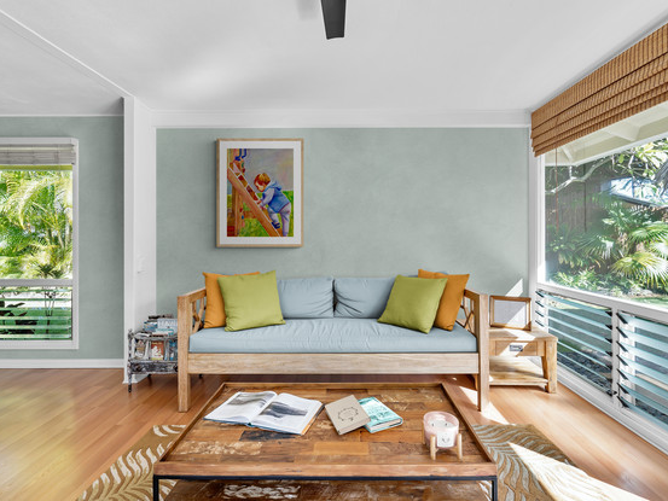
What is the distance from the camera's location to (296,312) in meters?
3.21

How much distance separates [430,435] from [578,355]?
7.11ft

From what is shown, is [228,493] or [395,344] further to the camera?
[395,344]

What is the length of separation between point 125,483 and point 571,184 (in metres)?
3.69

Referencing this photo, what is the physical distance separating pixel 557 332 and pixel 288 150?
9.75 feet

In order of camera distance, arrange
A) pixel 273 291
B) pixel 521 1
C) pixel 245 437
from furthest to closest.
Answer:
1. pixel 273 291
2. pixel 521 1
3. pixel 245 437

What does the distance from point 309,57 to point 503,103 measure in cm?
188

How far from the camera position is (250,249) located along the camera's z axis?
3.55 m

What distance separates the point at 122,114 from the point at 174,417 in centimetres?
282

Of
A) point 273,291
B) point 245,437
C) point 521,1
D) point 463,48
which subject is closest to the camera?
point 245,437

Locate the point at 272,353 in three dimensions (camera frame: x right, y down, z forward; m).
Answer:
(-0.45, 0.75, 2.62)

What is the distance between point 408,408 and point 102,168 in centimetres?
352

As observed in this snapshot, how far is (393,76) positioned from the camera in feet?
9.11

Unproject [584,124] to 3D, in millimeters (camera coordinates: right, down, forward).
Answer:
(1898, -953, 2667)

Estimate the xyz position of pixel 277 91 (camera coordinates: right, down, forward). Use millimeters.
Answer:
(-477, -1347, 3044)

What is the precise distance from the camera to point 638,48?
2116mm

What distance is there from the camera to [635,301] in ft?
7.60

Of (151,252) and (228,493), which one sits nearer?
(228,493)

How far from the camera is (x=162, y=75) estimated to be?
2791 mm

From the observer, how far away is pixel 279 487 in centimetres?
166

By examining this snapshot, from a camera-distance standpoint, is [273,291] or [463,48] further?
[273,291]

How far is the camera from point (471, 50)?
238 cm

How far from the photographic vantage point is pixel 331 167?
3.50m
